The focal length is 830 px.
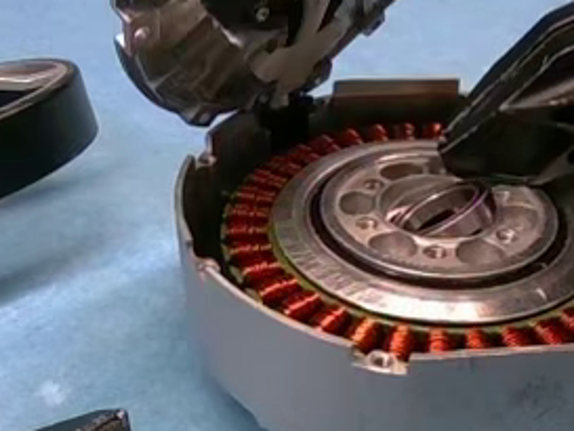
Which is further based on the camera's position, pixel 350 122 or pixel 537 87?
pixel 350 122

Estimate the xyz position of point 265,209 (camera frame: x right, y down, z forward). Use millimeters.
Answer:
(-4, -1, 154)

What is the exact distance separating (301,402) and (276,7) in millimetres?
74

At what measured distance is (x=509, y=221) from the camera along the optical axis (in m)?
0.143

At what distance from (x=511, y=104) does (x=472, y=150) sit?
0.011 m

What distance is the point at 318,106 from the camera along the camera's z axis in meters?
0.179

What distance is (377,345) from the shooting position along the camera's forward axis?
4.94 inches

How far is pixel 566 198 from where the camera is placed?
0.149 meters

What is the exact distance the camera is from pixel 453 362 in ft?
0.360

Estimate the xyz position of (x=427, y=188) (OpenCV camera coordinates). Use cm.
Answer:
(2.6, -0.5, 15.2)

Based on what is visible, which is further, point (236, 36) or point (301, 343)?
point (236, 36)

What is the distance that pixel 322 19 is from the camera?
6.50 inches

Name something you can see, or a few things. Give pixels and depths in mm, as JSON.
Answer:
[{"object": "motor housing", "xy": [427, 362], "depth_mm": 110}]

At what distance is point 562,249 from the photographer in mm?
139

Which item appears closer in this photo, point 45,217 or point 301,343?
point 301,343

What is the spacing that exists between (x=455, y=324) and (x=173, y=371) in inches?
2.31

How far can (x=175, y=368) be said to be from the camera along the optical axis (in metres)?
0.158
